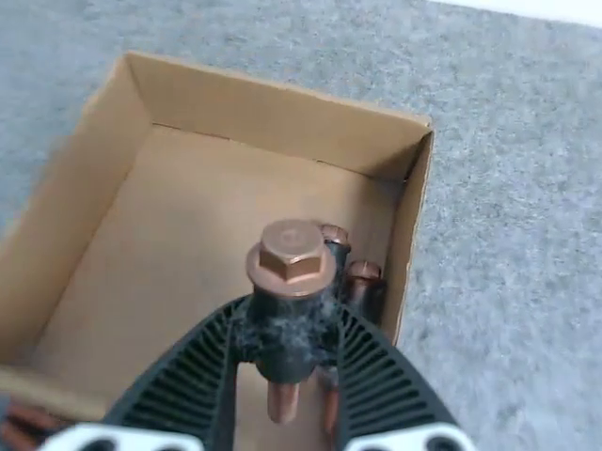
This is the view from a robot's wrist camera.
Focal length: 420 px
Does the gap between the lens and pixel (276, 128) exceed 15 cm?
Yes

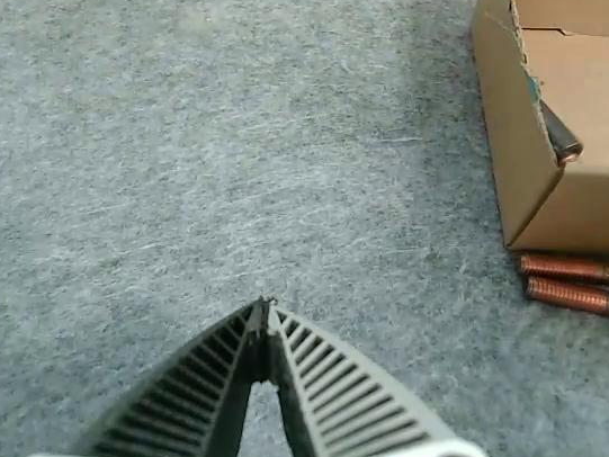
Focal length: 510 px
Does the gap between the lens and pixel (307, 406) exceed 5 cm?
Yes

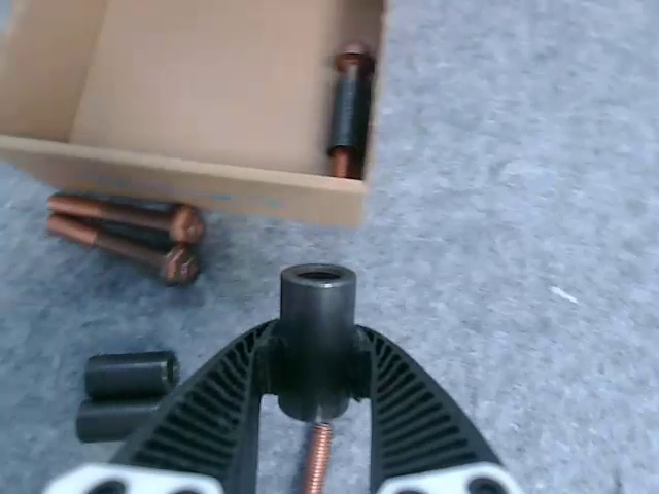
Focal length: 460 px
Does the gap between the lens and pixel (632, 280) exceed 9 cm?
Yes

